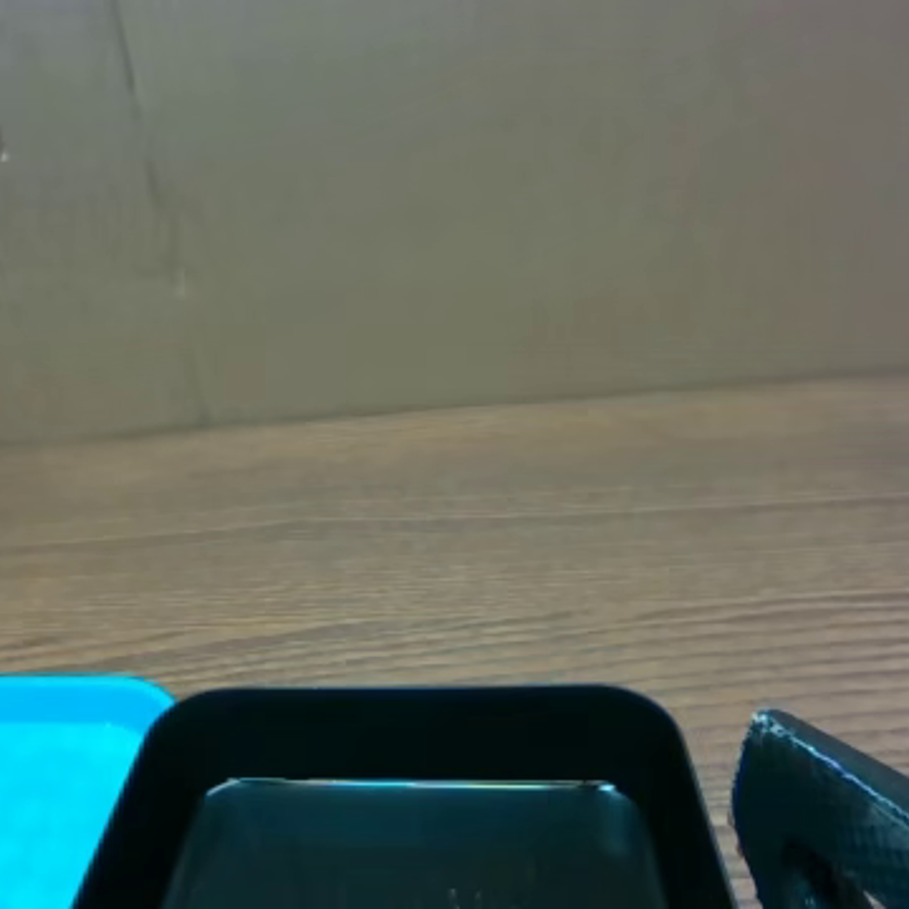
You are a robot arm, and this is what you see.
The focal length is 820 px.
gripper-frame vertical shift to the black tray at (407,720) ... 15 centimetres down
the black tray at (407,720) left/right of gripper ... right
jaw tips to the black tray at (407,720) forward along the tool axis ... 16 centimetres
